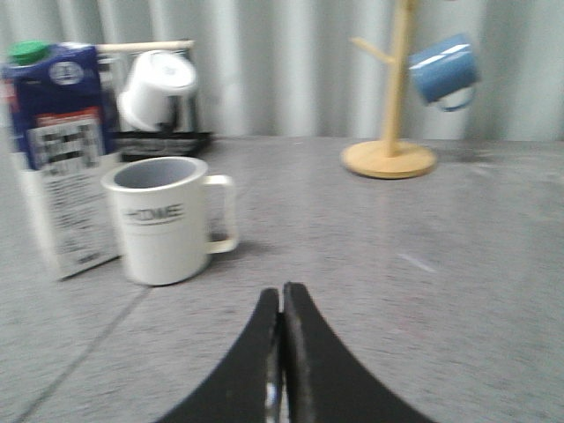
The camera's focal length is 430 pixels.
Q1. How far away does the surface at (552, 300) sit from the point where this was shot?
A: 22 inches
B: 14 inches
C: 8 inches
D: 37 inches
A1. B

Q2. Is it the surface at (468, 143) or the surface at (315, 310) that's closer to the camera?
A: the surface at (315, 310)
B: the surface at (468, 143)
A2. A

Q3. Range to the surface at (480, 26)?
A: 26 inches
B: 54 inches
A3. A

Q4. How much distance lies between the surface at (315, 310) and the surface at (287, 108), point to point?
A: 64 inches
B: 29 inches
C: 43 inches
A4. B

Q5. What's the distance to the surface at (261, 44) from the camera position?
A: 7 inches
B: 12 inches
C: 19 inches
D: 30 inches
A5. D

